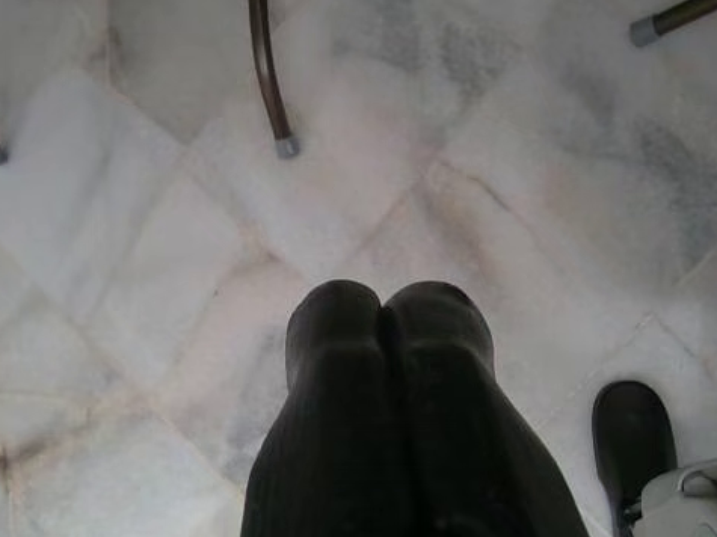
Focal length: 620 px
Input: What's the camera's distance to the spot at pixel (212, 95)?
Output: It's 78.1 cm away.
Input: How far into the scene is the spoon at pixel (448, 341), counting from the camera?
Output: I don't see any spoon in this image.
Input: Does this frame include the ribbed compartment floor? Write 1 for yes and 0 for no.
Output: 0
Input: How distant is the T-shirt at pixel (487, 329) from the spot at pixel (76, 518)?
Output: I can't spot any T-shirt.
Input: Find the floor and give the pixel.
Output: (76, 228)
